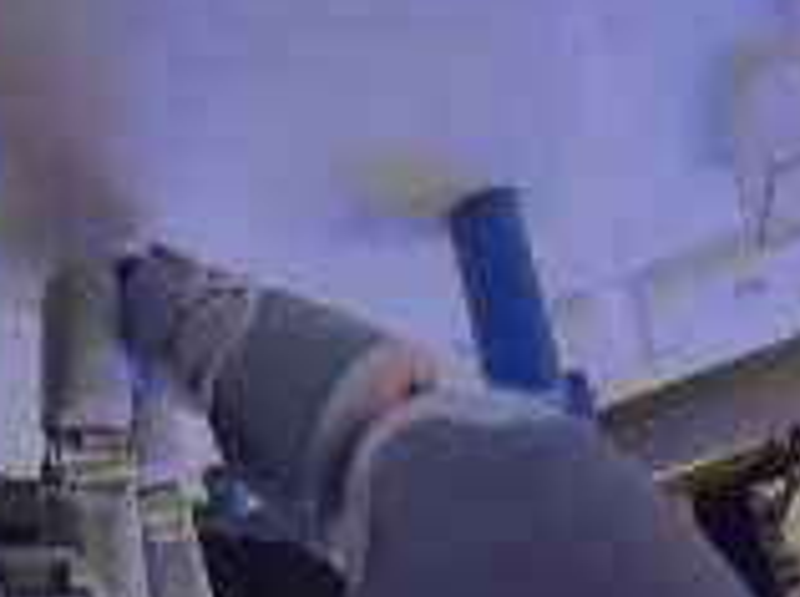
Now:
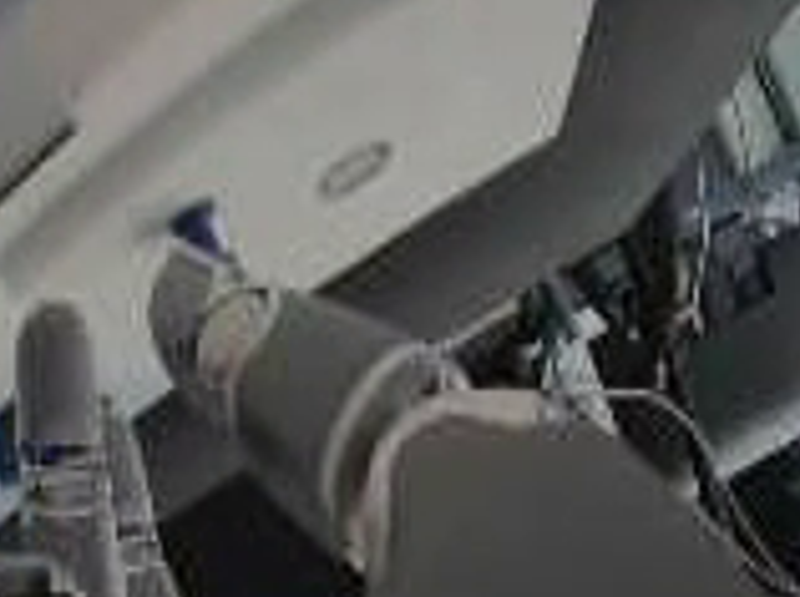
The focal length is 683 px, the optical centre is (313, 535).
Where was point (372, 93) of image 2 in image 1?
out of view
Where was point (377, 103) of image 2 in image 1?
out of view
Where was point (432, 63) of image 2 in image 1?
out of view
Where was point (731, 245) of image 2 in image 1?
out of view
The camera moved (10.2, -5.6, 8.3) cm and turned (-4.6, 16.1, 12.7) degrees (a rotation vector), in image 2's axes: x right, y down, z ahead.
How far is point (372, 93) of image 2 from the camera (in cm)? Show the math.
Match in image 1: out of view, so can't triangulate
Estimated depth: about 15.5 cm
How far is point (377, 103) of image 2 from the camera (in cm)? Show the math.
Match in image 1: out of view, so can't triangulate
Estimated depth: about 16.1 cm
